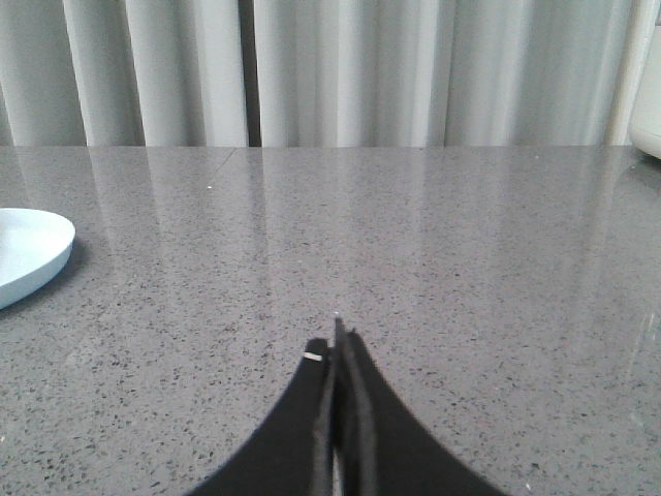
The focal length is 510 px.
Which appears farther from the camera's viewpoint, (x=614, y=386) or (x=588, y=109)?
(x=588, y=109)

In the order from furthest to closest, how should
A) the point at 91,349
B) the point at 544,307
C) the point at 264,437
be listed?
the point at 544,307 > the point at 91,349 > the point at 264,437

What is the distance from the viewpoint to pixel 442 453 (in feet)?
0.230

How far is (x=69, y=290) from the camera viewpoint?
350mm

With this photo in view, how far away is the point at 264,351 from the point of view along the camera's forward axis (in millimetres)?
284

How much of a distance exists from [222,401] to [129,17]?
62.0 cm

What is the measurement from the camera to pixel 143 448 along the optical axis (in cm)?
22.1

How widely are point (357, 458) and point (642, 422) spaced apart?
0.731 ft

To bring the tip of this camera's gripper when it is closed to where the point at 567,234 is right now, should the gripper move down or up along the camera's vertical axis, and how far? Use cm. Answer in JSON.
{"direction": "up", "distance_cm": 3.4}

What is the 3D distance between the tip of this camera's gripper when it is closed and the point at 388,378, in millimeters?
155

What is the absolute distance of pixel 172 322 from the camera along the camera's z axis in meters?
0.312

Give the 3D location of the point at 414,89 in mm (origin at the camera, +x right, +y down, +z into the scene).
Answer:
(122, -205, 715)

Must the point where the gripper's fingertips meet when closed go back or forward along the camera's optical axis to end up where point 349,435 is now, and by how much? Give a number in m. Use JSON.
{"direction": "back", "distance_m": 0.036}

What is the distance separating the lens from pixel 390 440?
2.87 inches

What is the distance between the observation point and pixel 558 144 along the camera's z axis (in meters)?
0.763

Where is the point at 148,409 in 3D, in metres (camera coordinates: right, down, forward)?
(-0.085, 0.082, 0.243)

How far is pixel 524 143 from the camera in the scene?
76.5 cm

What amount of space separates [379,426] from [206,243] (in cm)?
36.4

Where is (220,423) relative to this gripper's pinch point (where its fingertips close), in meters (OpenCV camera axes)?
(-0.052, 0.054, 0.118)

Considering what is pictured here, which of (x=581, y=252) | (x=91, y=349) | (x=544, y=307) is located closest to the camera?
(x=91, y=349)

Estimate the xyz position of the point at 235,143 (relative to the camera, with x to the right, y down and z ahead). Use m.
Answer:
(-0.136, -0.139, 0.760)

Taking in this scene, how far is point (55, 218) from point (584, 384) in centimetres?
40.1

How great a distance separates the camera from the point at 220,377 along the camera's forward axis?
0.264m

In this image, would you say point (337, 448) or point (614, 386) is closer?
point (337, 448)

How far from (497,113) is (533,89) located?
5.9 cm

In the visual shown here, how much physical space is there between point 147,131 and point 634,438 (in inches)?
28.18

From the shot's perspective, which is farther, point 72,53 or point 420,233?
point 72,53
